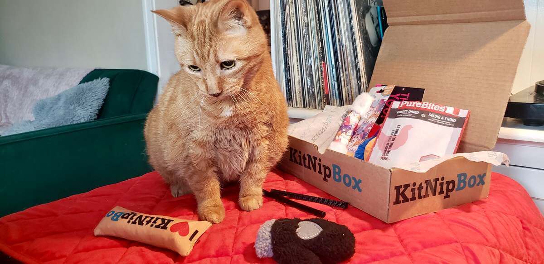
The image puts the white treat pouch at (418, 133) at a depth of 61.2 centimetres.
